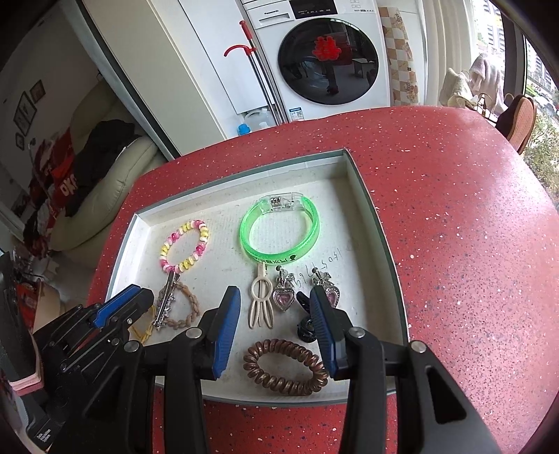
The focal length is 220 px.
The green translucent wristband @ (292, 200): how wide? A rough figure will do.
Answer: ~8 centimeters
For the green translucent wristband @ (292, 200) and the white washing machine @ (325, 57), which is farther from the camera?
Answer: The white washing machine
